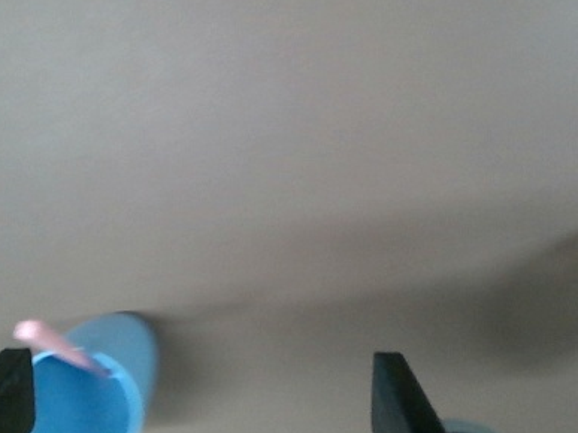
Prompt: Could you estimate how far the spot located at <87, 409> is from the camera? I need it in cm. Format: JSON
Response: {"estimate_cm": 38.0}

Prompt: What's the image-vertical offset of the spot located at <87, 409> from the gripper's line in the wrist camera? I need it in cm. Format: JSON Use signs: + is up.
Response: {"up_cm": -13.2}

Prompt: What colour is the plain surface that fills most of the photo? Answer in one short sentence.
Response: The surface is grey.

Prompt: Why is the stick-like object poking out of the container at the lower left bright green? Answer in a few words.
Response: It's pink, not green.

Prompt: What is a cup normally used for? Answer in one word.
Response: Drinking

